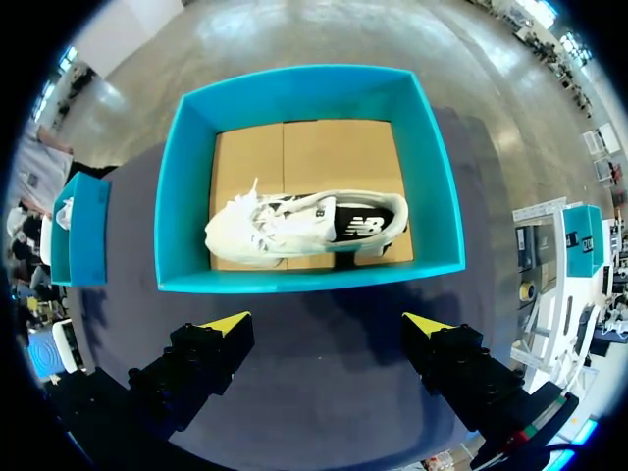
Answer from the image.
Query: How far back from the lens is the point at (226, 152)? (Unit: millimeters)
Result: 336 mm
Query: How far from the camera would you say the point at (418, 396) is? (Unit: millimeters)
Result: 316 mm
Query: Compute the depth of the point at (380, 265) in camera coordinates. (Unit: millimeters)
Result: 327 mm
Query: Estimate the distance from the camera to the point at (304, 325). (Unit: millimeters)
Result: 323 mm
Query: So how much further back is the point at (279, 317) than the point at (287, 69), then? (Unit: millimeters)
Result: 112 mm
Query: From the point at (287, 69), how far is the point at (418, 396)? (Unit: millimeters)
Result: 634 mm
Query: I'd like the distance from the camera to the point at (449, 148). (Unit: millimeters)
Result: 355 mm
